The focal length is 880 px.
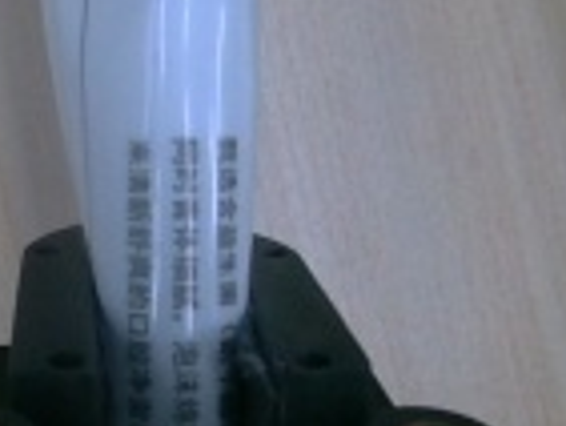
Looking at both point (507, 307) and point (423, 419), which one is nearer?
point (423, 419)

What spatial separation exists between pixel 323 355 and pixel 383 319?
7.6cm

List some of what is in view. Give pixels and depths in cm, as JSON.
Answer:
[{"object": "tube", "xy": [162, 170], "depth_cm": 7.9}]

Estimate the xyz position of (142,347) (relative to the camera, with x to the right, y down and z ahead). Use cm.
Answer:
(-1.4, 1.3, 8.3)

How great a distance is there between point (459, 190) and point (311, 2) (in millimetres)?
40

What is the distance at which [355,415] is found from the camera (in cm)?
7.9

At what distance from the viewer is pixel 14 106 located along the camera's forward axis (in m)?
0.137

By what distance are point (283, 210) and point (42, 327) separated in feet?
0.243

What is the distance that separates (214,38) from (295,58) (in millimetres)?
74

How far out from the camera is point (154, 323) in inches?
3.26

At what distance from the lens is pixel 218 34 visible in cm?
7.6

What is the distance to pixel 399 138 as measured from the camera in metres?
0.154

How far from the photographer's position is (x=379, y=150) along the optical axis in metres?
0.154

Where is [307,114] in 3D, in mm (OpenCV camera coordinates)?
(3, -16, 150)

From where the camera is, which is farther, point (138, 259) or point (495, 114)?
point (495, 114)

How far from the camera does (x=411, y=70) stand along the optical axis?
154mm

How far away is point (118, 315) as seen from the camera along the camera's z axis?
3.29 inches
